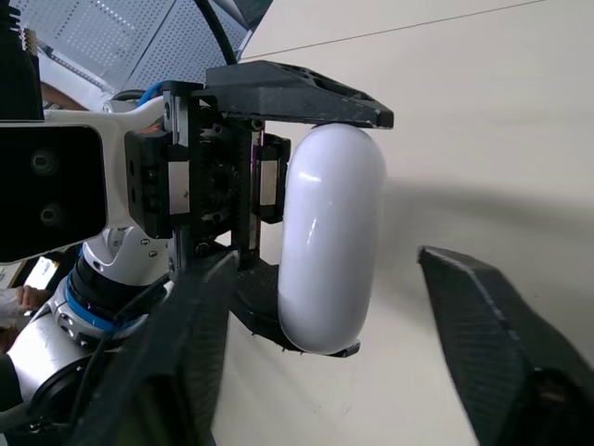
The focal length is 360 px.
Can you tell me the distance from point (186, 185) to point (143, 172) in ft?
0.052

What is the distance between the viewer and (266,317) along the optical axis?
0.343 ft

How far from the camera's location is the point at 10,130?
0.375 ft

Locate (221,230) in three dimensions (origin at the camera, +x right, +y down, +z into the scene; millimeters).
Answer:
(-32, 2, 151)

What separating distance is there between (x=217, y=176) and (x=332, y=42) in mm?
319

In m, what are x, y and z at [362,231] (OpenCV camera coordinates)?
(0.014, 0.002, 0.082)

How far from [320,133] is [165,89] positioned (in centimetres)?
7.6

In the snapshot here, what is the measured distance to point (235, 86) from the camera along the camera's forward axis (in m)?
0.115

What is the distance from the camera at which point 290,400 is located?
9.17 inches

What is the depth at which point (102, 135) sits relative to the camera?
0.140m

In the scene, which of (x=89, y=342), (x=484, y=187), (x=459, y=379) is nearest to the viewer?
(x=459, y=379)

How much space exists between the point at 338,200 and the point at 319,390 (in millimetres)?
176

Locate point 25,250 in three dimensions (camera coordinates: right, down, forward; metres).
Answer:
(-0.094, 0.009, 0.124)

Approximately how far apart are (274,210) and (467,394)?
0.105m

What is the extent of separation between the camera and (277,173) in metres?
0.157

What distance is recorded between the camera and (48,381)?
263 millimetres

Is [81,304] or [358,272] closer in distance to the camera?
[358,272]

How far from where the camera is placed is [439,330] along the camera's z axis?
90mm

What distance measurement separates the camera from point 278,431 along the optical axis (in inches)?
9.07

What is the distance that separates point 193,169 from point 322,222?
2.86 inches

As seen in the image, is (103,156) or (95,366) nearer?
(103,156)

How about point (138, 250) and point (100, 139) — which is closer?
point (100, 139)

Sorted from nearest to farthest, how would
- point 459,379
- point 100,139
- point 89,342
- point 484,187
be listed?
point 459,379
point 100,139
point 484,187
point 89,342
